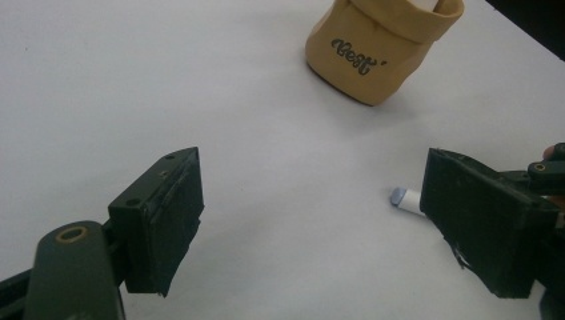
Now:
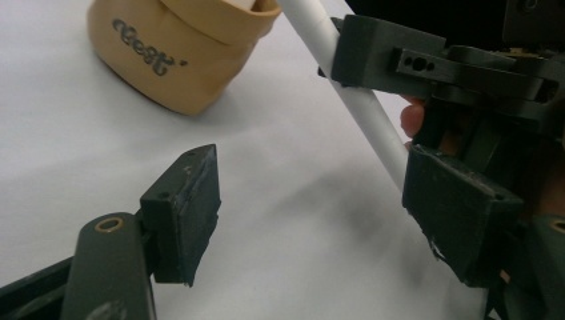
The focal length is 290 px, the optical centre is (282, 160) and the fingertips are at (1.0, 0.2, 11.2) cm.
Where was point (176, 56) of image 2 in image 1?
[379, 58]
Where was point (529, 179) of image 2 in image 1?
out of view
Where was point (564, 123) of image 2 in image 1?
out of view
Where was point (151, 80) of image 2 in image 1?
[353, 80]
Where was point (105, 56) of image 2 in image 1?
[318, 68]
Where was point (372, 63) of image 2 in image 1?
out of view
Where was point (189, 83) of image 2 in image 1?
[384, 78]
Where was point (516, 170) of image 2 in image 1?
out of view
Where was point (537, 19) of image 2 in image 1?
out of view
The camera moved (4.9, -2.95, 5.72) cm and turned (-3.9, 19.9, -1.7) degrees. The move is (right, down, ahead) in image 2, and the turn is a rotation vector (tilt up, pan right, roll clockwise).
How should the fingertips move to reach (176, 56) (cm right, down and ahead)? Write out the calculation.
Same point in image 1: (379, 58)
Lens distortion: small
Corrected for the turn = (379, 58) rotated by (3.9, -19.9, 1.7) degrees = (279, 43)
Parallax in x = 279 - 176 = 103 px
Pixels from centre = 279 - 282 = -3 px
Depth = (focal length * move right - pixels from centre * move ahead) / parallax = (290 * 4.9 - (-3) * 5.72) / 103 = (1421 - (-17.16)) / 103 = 1438.16 / 103 = 14.0 cm
Right of the camera = (x - centre x) * depth / focal length = (176 - 282) * 14.0 / 290 = -5.1 cm
Down from the camera = (y - centre y) * depth / focal length = (56 - 160) * 14.0 / 290 = -5.0 cm
From the fingertips = (right, down, depth) - fingertips = (-5.1, -5.0, 14.0) - (1.0, 0.2, 11.2) = (-6.1, -5.2, 2.8) cm
Between the fingers? no
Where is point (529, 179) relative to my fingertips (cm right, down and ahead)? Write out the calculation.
Same point in image 1: out of view, so can't triangulate
Depth ≈ 12.9 cm
Right of the camera = (x - centre x) * depth / focal length = (529 - 282) * 12.9 / 290 = 11.0 cm
Down from the camera = (y - centre y) * depth / focal length = (179 - 160) * 12.9 / 290 = 0.8 cm
From the fingertips = (right, down, depth) - fingertips = (11.0, 0.8, 12.9) - (1.0, 0.2, 11.2) = (10.0, 0.6, 1.7) cm
Between the fingers? no
